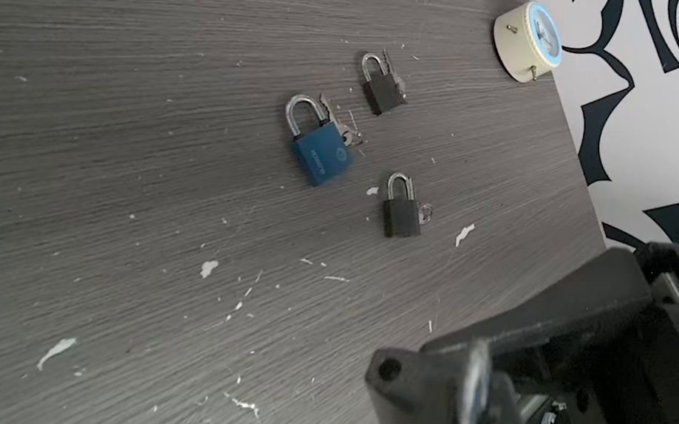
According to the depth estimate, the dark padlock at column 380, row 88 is 16.7 inches from the camera.
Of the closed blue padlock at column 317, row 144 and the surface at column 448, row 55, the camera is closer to the closed blue padlock at column 317, row 144.
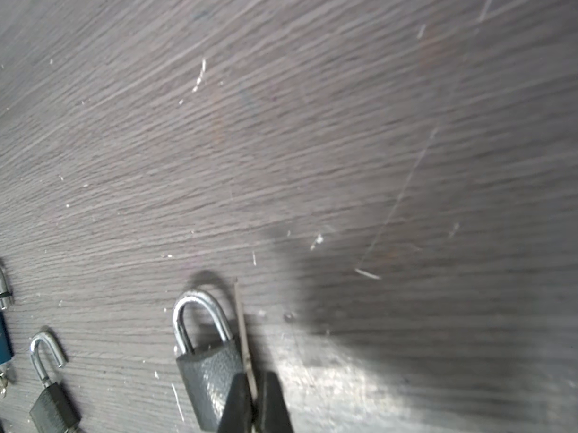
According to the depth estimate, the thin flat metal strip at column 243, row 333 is 4.7 inches from the camera.
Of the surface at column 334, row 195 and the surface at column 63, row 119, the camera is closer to the surface at column 334, row 195.
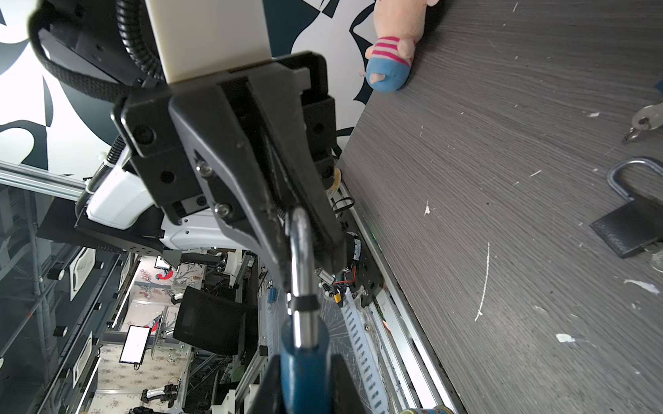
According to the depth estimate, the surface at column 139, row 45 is 5.5 inches from the camera.
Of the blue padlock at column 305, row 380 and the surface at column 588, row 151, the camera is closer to the blue padlock at column 305, row 380.
